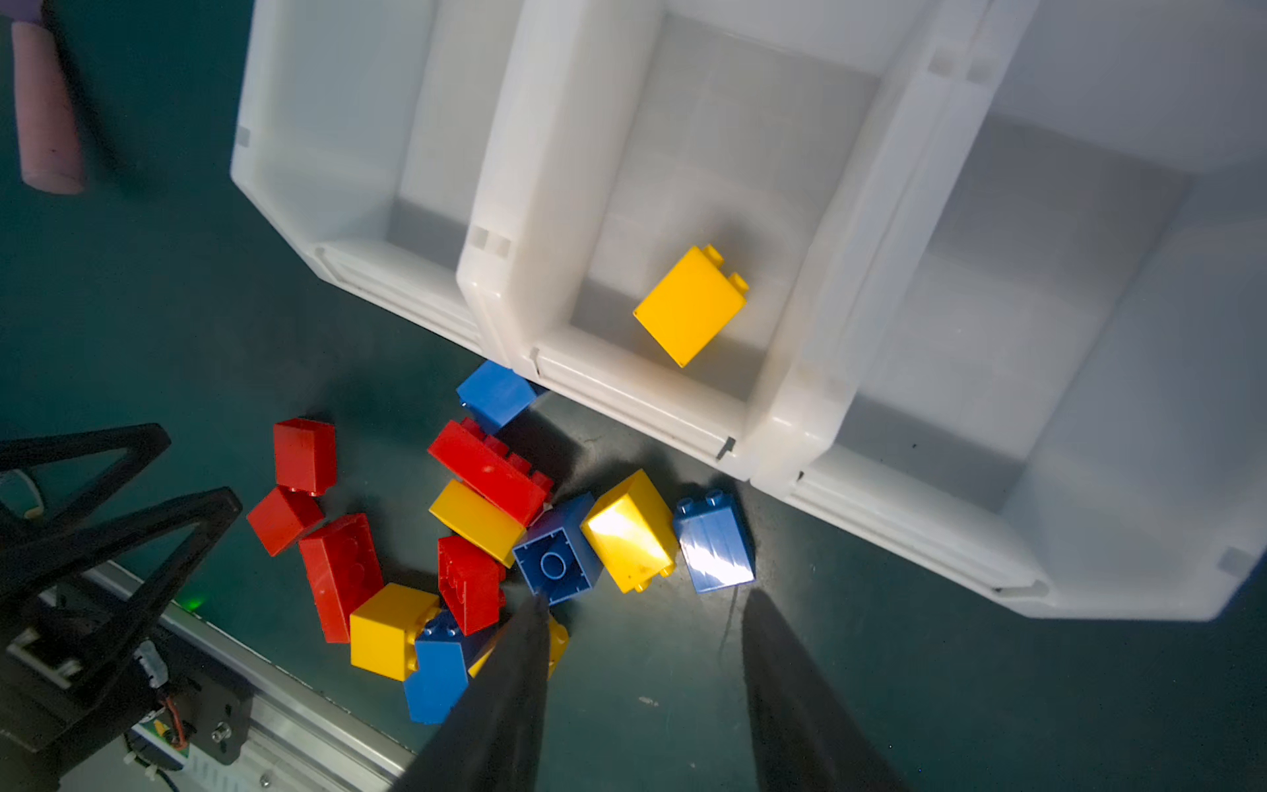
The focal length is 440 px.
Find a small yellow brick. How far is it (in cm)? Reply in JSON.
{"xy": [697, 298], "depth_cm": 18.8}
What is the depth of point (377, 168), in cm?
22.9
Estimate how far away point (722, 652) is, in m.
0.25
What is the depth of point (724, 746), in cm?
25.5
